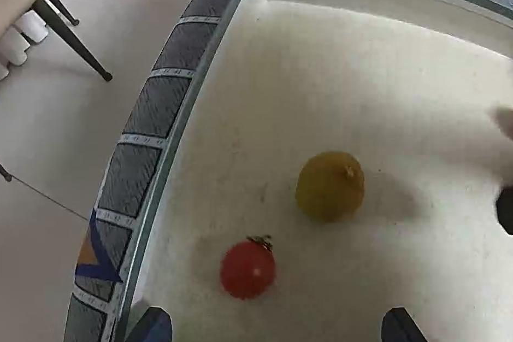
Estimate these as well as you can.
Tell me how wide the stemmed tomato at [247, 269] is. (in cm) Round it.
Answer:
About 2 cm
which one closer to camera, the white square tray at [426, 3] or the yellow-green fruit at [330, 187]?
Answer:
The yellow-green fruit
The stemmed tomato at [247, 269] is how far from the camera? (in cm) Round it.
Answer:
About 12 cm
